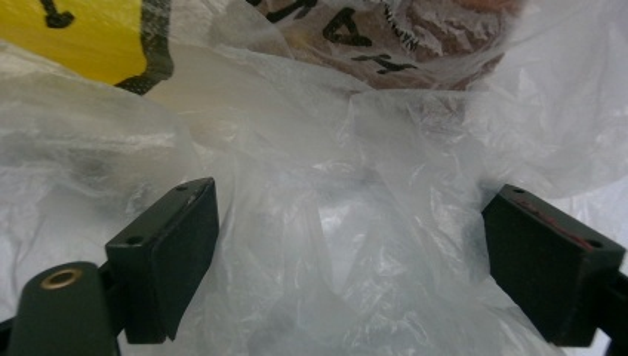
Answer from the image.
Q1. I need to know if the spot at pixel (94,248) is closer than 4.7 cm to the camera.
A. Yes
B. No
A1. B

